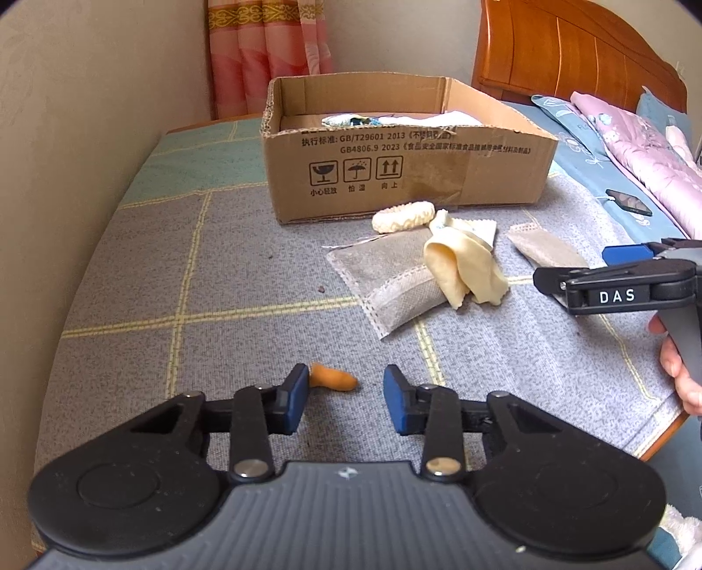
The blanket @ x=246, y=272 has a depth from the camera of 21.6 cm.
Point x=472, y=86 has a depth from the camera of 103.5 cm.
The earplug @ x=334, y=378 has a depth from the camera of 15.8 cm.
